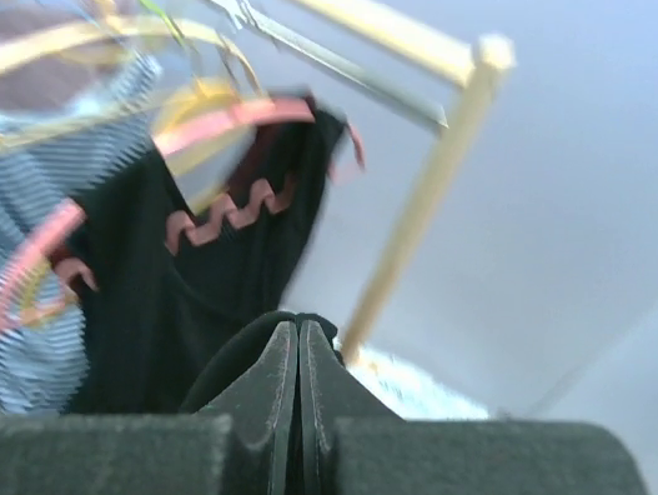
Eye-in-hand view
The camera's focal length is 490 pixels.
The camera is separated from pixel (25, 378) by 58.3 cm.
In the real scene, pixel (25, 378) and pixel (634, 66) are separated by 77.3 cm, point to point.
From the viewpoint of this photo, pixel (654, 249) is 59.9 cm away.
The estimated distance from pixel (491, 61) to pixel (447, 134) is 4.2 cm.
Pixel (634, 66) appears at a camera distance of 51.7 cm.
